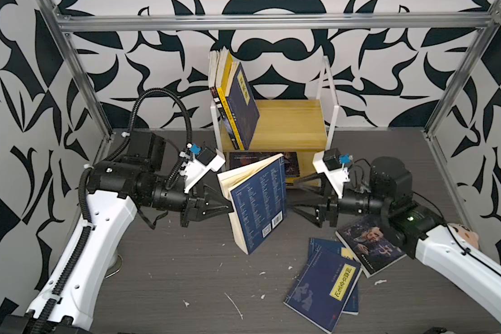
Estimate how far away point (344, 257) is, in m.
0.922
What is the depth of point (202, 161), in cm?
60.5
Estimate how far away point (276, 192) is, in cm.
69.5
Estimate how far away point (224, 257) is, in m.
0.938
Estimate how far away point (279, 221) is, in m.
0.754
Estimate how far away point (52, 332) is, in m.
0.386
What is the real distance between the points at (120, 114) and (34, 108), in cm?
36.5
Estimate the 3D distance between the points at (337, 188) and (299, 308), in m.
0.361
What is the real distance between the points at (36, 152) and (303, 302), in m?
0.784
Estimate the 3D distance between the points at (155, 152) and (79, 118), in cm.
65.0
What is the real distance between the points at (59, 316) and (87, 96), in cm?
90.1
